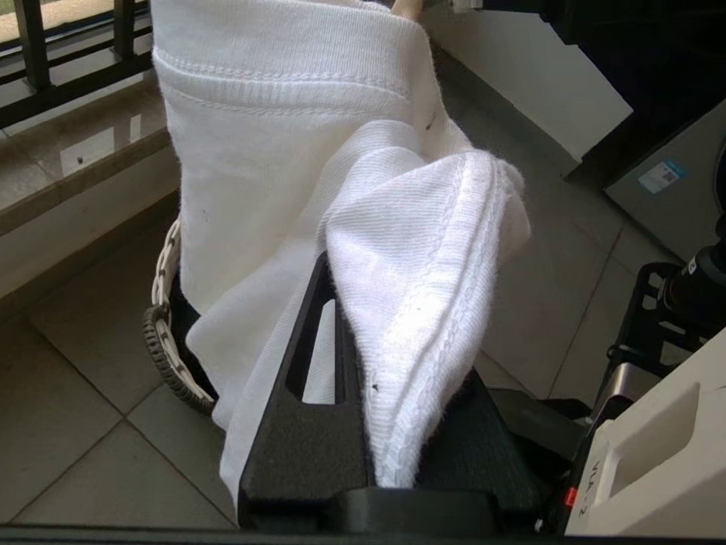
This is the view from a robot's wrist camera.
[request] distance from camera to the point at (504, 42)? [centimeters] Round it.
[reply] 143 cm.
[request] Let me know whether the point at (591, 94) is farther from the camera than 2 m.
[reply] Nope.
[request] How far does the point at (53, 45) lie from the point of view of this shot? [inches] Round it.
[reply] 24 in.
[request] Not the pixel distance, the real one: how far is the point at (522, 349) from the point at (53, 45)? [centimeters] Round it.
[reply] 106 cm.
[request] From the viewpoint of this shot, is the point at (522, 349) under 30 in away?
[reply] Nope.
